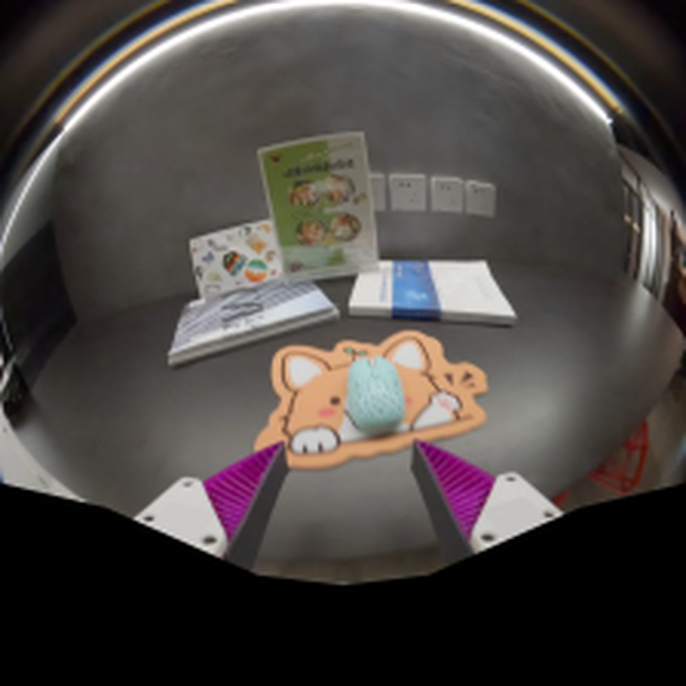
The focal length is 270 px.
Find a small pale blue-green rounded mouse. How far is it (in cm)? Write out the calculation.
Location: (372, 393)
Opposite edges: (347, 396), (402, 396)
Size in the image = 402 − 347 = 55 px
Actual size ≈ 5.6 cm
Distance = focal length × actual size ÷ size in the image = 270 × 5.6 ÷ 55 = 27.5 cm
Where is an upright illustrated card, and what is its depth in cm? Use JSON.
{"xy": [316, 203], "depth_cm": 49.2}
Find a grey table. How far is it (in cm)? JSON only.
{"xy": [124, 414], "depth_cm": 28.8}
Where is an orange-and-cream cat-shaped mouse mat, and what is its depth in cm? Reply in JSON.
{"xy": [307, 384], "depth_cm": 32.8}
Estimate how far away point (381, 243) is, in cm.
62.3
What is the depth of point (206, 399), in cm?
31.7
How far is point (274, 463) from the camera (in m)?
0.129
